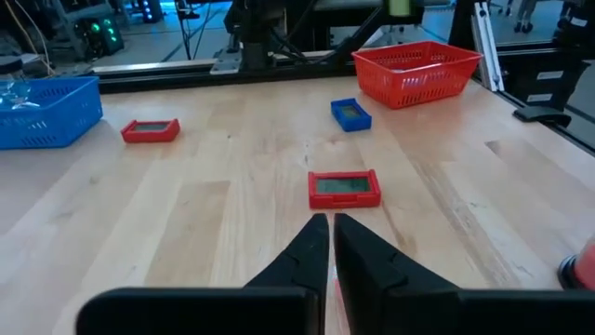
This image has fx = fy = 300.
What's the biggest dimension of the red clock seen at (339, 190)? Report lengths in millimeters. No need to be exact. 61 millimetres
